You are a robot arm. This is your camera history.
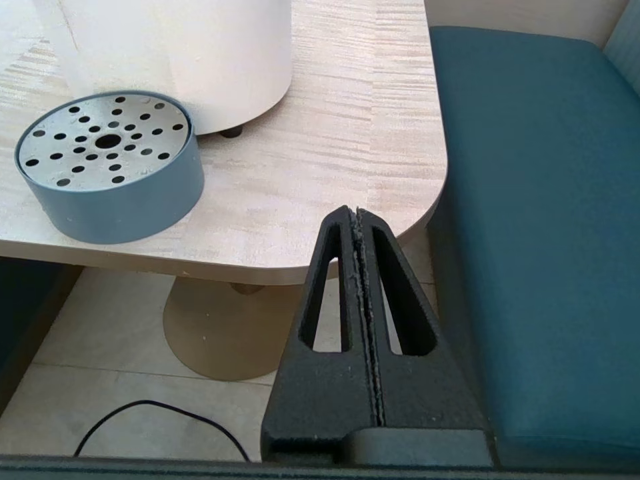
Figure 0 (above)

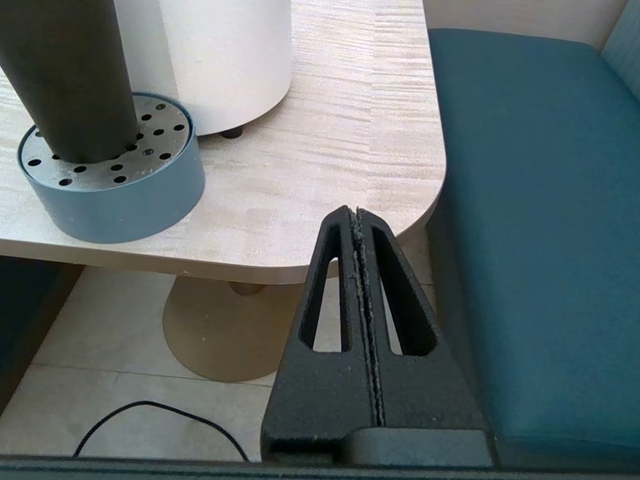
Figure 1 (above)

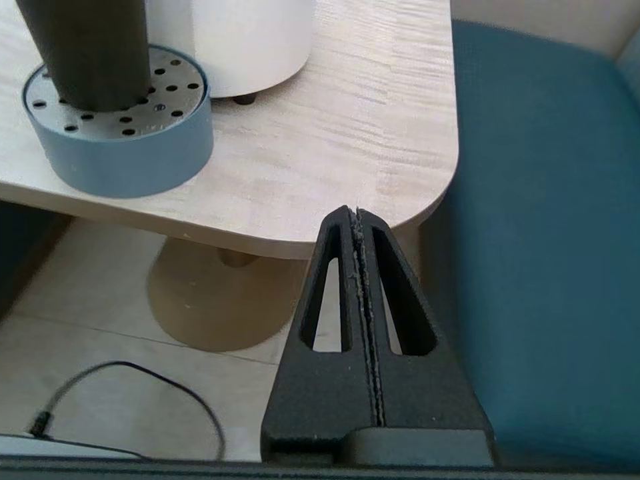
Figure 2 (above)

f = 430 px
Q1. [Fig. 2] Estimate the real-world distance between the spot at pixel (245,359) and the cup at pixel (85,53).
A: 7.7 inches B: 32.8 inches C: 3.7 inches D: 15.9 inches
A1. B

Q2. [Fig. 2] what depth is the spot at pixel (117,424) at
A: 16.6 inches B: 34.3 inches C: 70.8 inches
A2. B

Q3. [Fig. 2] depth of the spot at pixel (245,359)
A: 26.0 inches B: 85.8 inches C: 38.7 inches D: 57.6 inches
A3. C

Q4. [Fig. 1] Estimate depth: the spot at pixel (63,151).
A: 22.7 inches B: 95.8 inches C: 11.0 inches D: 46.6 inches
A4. C

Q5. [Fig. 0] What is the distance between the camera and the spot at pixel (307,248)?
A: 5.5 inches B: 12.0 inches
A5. B

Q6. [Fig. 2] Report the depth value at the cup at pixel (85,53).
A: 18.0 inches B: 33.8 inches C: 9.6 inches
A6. C

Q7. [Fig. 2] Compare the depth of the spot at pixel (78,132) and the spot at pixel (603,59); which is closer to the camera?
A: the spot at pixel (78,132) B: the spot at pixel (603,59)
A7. A

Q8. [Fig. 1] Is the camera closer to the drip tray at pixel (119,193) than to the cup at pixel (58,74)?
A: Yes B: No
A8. B

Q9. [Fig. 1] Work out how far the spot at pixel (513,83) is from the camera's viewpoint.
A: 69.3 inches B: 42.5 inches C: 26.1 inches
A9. B

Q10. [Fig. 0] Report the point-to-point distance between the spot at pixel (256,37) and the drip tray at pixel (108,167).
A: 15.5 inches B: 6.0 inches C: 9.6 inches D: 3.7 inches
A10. B

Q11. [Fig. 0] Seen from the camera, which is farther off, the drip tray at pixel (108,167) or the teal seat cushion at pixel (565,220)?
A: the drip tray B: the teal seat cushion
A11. B

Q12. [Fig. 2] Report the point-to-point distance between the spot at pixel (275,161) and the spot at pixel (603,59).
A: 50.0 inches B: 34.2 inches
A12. A

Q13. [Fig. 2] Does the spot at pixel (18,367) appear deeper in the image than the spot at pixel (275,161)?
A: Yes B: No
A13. A

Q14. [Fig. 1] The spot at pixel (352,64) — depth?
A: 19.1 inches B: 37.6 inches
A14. A

